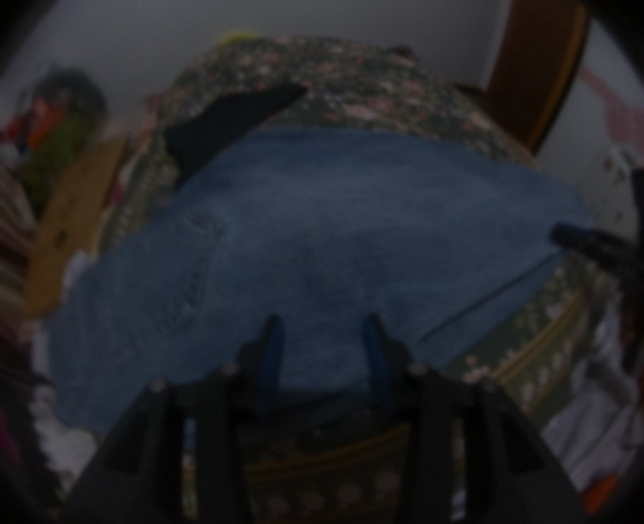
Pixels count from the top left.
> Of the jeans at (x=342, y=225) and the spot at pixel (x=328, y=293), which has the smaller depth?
spot at pixel (x=328, y=293)
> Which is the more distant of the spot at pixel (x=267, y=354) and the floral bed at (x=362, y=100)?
floral bed at (x=362, y=100)
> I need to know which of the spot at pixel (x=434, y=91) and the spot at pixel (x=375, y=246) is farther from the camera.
spot at pixel (x=434, y=91)
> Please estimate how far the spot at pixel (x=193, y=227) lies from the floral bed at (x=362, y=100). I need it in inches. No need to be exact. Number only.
13
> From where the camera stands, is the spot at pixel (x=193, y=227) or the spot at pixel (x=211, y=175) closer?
spot at pixel (x=193, y=227)
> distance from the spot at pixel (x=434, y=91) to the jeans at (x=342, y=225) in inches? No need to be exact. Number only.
19
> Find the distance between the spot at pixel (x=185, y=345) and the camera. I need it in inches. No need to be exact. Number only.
5
